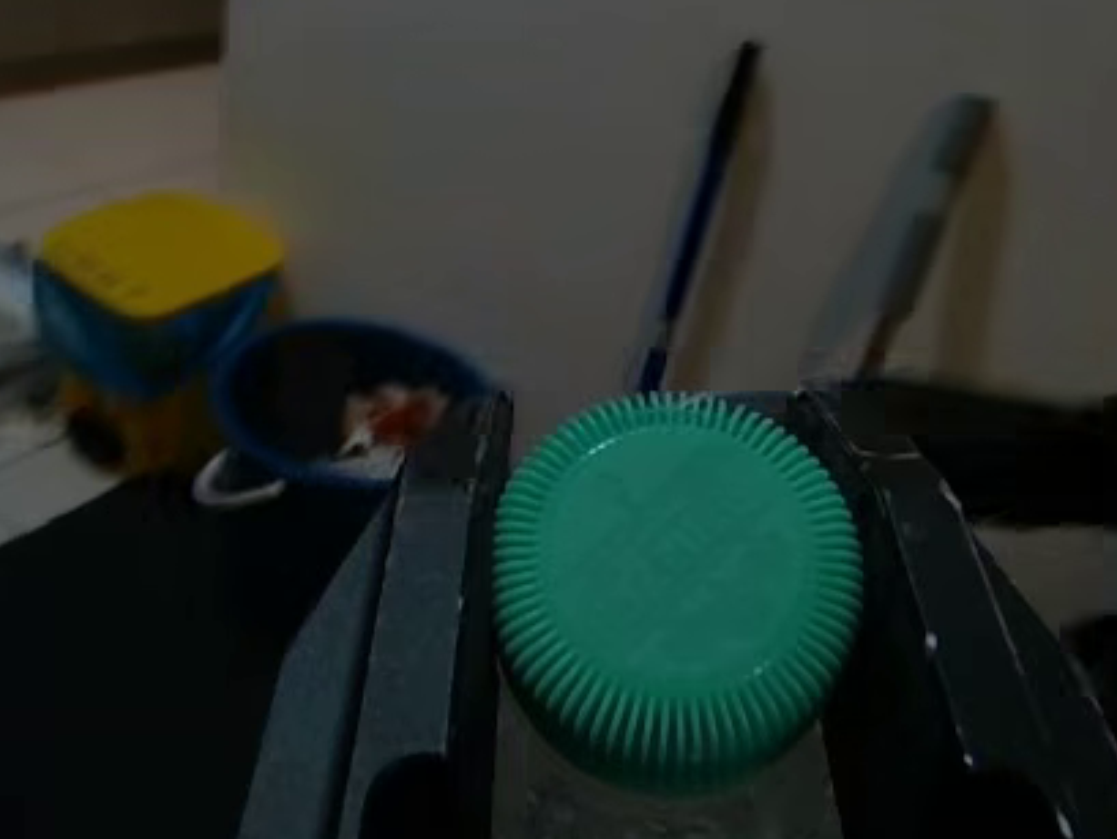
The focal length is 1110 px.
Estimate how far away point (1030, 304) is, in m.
0.846
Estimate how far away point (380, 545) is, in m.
0.083
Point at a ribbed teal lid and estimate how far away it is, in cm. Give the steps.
Location: (678, 578)
Edge pixels: (495, 594), (858, 594)
Apparent span = 858 − 495 = 363 px
Real span ≈ 2.6 cm
Depth = focal length × real span ÷ apparent span = 1110 × 2.6 ÷ 363 = 8.0 cm
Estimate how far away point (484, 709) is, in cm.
7.3
